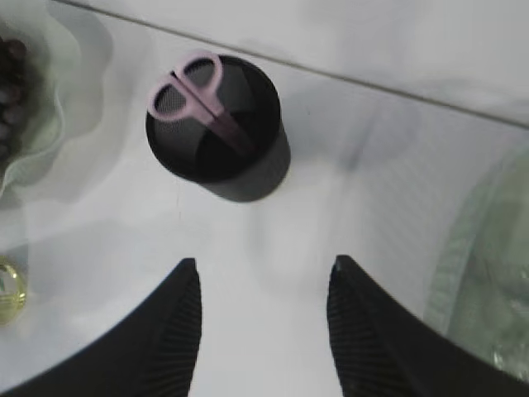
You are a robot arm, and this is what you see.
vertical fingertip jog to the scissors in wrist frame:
up 11 millimeters
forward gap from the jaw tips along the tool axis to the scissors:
159 millimeters
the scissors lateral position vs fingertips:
left 35 millimeters
